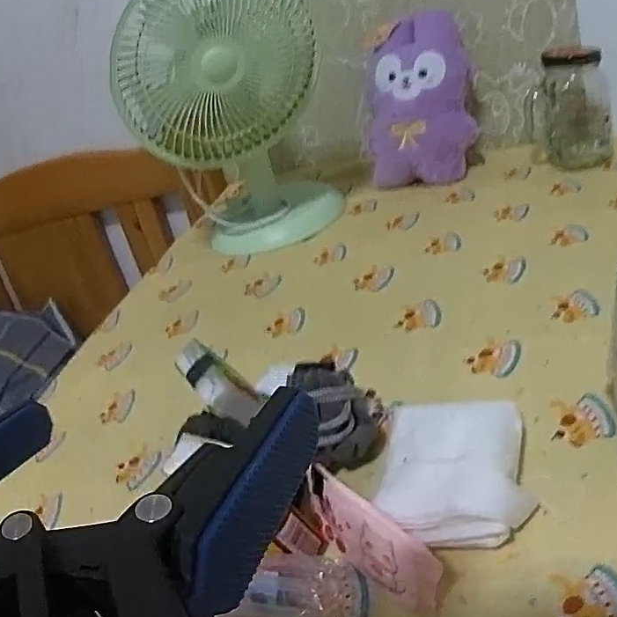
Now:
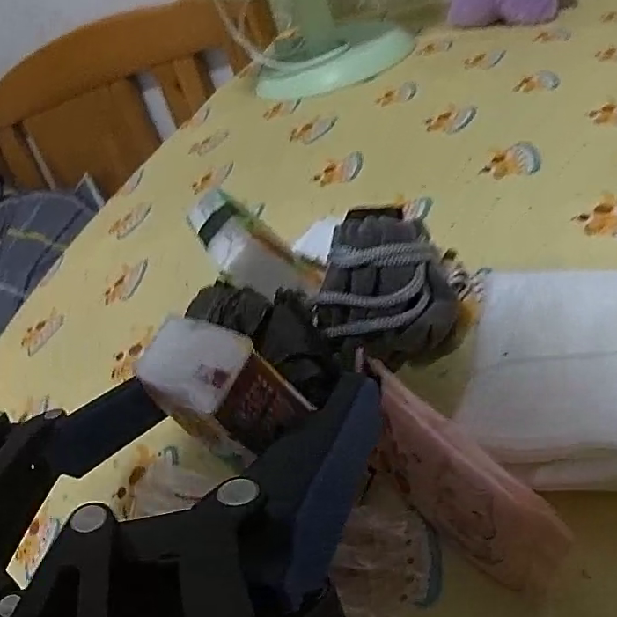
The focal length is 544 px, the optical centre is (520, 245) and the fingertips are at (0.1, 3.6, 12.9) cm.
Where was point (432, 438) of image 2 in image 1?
[355, 510]
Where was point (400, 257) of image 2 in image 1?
[333, 396]
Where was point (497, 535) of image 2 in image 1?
[400, 571]
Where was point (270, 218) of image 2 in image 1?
[235, 362]
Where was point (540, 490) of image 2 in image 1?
[429, 546]
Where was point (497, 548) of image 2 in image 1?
[401, 582]
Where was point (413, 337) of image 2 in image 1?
[344, 451]
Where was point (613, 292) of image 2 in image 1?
[479, 417]
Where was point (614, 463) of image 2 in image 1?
[475, 526]
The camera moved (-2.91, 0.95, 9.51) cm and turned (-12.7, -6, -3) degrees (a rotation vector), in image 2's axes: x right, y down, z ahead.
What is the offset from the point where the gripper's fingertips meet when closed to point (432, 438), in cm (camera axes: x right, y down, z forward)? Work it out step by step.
Match in image 1: (355, 510)
Lens distortion: too large to triangulate
Estimated depth ≈ 14.5 cm
Right of the camera ≈ -2.5 cm
Down from the camera ≈ 5.4 cm
Offset = (right, down, depth) - fingertips = (-2.5, 5.4, 14.5) - (0.1, 3.6, 12.9) = (-2.6, 1.8, 1.6) cm
Between the fingers? no
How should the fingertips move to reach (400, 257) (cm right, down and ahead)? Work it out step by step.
Match in image 1: (333, 396)
Lens distortion: too large to triangulate
Estimated depth ≈ 20.0 cm
Right of the camera = (x - centre x) * depth / focal length = (400 - 520) * 20.0 / 544 = -4.4 cm
Down from the camera = (y - centre y) * depth / focal length = (257 - 245) * 20.0 / 544 = 0.4 cm
Offset = (right, down, depth) - fingertips = (-4.4, 0.4, 20.0) - (0.1, 3.6, 12.9) = (-4.5, -3.2, 7.1) cm
Between the fingers? no
